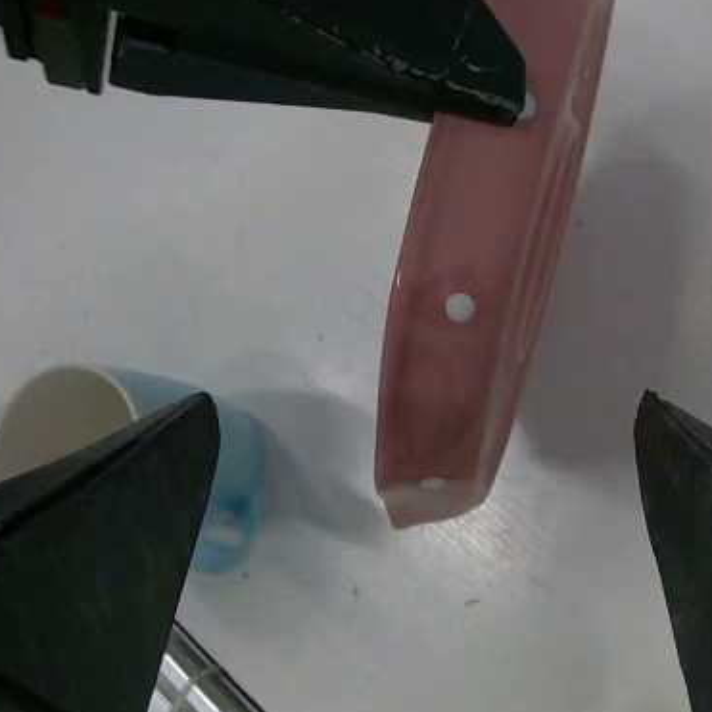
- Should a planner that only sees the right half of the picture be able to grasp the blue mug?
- No.
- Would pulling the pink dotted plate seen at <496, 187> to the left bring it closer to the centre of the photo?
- Yes.
